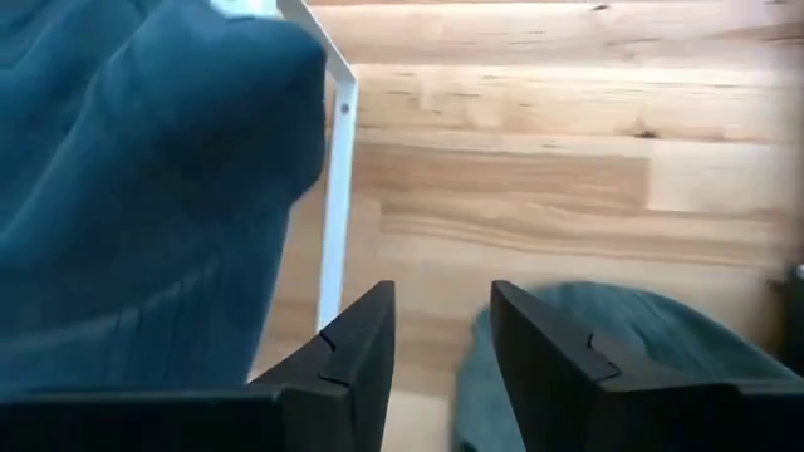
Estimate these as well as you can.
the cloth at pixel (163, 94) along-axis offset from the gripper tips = 25 millimetres.
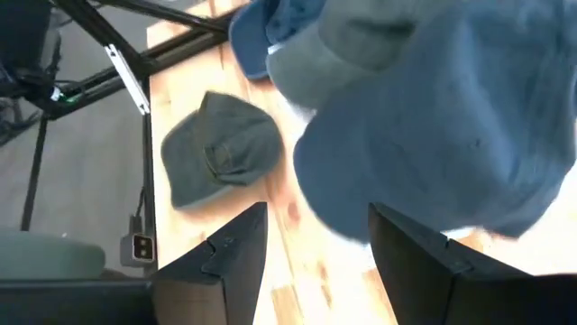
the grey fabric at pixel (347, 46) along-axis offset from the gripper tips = 219 millimetres.
